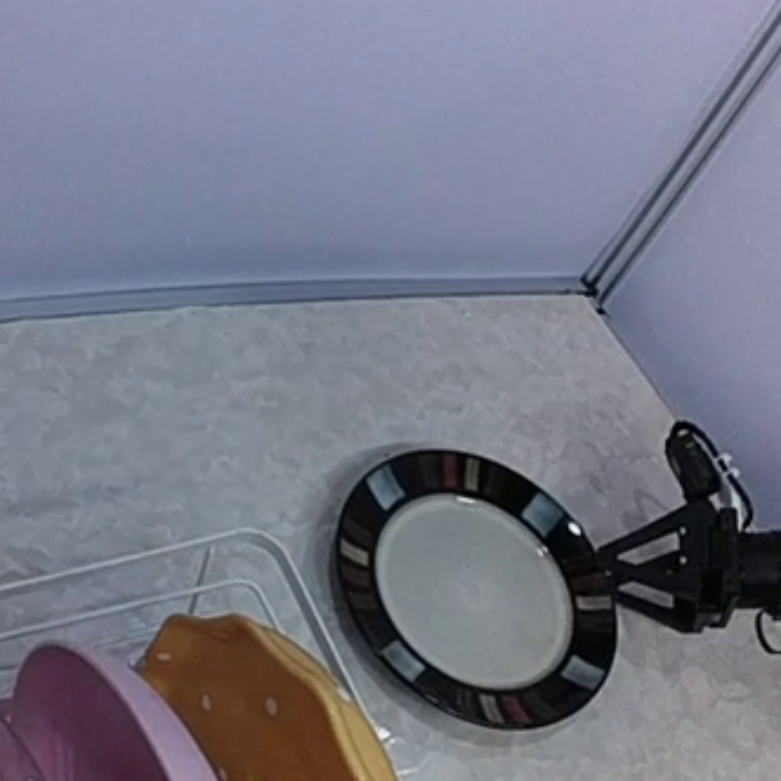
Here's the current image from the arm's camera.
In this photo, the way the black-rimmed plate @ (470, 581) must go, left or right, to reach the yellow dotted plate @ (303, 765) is left.
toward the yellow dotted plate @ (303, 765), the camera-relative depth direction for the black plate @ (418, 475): closer
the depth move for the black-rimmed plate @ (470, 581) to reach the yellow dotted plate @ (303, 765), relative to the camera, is closer
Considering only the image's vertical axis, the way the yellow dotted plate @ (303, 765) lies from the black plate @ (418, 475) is down.
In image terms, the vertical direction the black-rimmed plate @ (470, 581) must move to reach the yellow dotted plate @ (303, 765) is down.
